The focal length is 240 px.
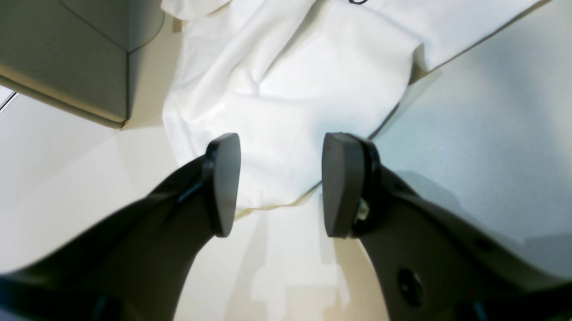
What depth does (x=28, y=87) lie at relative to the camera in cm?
21.8

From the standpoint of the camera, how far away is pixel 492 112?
146 millimetres

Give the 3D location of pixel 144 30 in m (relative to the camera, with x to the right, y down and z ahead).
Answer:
(-0.198, -0.180, 0.325)

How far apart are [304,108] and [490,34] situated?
0.133 m

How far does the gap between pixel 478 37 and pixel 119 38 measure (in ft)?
1.297

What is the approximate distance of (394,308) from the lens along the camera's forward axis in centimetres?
7.7

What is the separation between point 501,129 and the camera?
0.465 feet

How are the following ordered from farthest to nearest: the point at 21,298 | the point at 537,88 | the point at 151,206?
the point at 537,88 > the point at 151,206 > the point at 21,298

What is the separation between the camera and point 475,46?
160 mm

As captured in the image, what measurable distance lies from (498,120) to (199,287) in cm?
23.6

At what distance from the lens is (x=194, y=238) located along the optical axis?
0.083 metres

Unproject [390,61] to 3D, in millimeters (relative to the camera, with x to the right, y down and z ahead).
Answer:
(71, -73, 173)

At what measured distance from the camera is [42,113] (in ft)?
1.253

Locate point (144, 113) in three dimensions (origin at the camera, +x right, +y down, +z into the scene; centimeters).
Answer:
(-16.7, -5.8, 27.6)

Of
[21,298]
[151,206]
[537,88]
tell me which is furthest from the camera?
[537,88]

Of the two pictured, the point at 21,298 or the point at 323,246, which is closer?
the point at 21,298

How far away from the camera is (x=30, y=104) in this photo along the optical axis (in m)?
0.408

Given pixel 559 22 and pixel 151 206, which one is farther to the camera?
pixel 559 22

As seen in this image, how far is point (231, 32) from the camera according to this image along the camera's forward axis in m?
0.255

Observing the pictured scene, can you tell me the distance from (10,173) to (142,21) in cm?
32.0

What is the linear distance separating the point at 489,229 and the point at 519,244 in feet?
0.048

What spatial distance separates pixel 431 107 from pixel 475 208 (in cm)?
6.8
